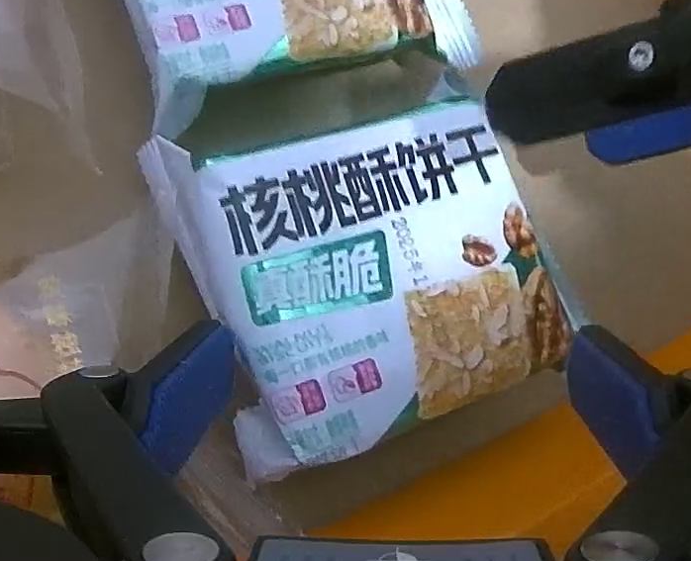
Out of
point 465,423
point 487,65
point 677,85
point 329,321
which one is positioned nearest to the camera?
point 677,85

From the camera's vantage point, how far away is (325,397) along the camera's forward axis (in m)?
0.165

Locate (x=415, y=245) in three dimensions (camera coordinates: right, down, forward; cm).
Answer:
(1.7, -0.8, 17.7)

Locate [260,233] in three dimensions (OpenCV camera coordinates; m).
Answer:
(-0.019, -0.010, 0.165)

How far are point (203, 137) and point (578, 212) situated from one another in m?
0.125

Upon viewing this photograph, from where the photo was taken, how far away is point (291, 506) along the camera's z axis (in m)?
0.190

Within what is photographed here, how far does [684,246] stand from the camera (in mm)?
250

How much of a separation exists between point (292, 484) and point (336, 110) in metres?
0.100

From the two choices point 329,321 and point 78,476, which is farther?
point 329,321

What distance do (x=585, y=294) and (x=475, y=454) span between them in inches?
2.60

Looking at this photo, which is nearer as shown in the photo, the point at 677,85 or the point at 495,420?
the point at 677,85

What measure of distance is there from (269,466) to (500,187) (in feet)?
0.297

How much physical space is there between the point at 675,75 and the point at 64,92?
133 millimetres

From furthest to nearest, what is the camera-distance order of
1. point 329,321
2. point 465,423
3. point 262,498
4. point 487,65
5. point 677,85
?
1. point 487,65
2. point 465,423
3. point 262,498
4. point 329,321
5. point 677,85

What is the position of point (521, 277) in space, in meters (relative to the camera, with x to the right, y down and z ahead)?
(0.044, 0.000, 0.185)

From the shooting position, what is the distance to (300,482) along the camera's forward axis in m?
0.192

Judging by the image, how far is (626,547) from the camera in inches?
2.56

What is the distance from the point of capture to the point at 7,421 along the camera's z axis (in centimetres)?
9.5

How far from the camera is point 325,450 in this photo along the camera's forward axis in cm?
16.5

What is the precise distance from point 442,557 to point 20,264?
0.476ft

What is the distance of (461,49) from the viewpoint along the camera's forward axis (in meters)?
0.207

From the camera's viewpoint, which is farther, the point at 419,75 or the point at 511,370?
the point at 419,75

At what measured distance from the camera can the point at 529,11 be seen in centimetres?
24.5
